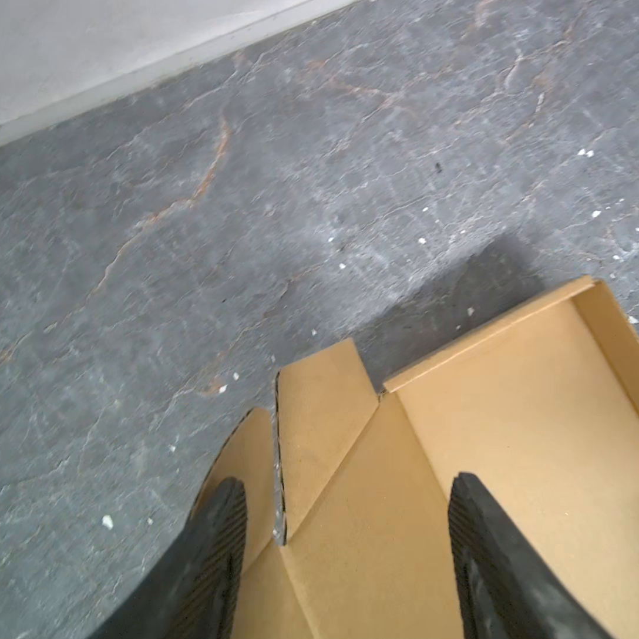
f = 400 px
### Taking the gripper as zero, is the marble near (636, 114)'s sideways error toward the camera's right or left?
right

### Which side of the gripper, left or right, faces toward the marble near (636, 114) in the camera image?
right

